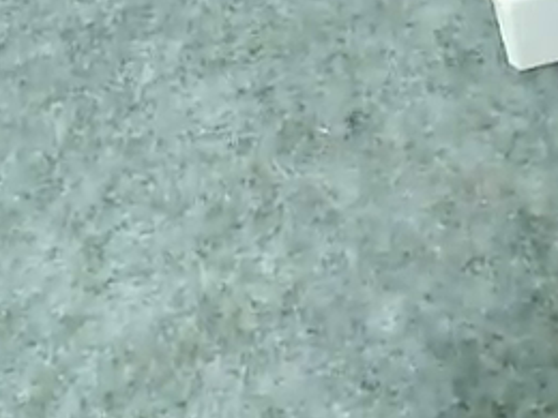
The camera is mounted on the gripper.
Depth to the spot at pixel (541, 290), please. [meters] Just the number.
0.205
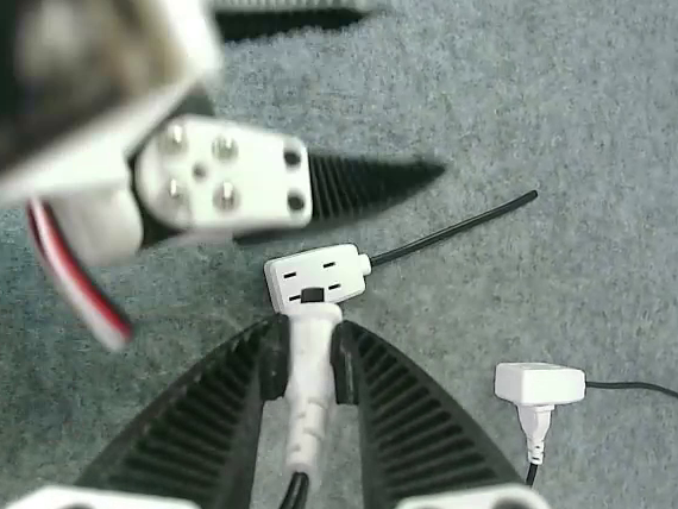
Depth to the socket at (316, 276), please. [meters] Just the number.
0.279
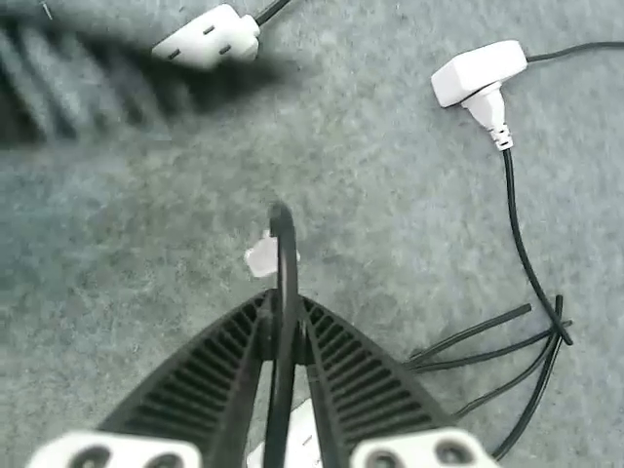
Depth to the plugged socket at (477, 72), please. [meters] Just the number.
0.246
